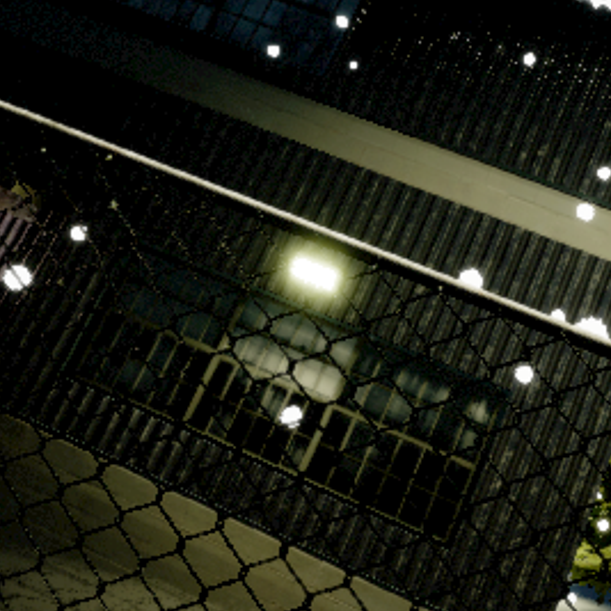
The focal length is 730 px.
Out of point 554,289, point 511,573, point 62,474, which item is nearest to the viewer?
point 511,573

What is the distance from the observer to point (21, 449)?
729 cm

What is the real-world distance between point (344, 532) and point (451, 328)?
6.74 ft

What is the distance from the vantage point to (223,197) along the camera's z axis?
1.74m

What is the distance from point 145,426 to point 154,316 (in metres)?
1.08

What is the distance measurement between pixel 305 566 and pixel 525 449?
218cm

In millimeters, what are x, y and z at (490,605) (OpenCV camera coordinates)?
(1608, 2552, 6136)

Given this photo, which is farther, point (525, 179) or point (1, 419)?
point (1, 419)

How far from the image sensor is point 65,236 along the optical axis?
7700mm

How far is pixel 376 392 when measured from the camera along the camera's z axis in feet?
22.6

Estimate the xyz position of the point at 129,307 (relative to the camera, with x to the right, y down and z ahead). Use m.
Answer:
(-1.66, 0.01, 7.56)

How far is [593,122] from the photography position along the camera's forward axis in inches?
271

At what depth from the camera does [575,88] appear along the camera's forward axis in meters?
6.99

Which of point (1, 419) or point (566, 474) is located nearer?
point (566, 474)

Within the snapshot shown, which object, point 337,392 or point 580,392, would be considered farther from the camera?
point 337,392

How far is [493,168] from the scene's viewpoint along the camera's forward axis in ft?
22.9

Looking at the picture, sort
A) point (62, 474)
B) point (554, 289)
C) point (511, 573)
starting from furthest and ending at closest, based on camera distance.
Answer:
1. point (62, 474)
2. point (554, 289)
3. point (511, 573)

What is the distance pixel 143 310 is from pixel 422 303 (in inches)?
108

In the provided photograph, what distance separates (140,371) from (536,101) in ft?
15.4

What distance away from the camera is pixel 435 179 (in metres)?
7.07

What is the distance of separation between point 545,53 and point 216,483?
5283 mm

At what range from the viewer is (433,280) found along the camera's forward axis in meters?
1.59

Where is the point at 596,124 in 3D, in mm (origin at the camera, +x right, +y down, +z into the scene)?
(2899, -1797, 6860)
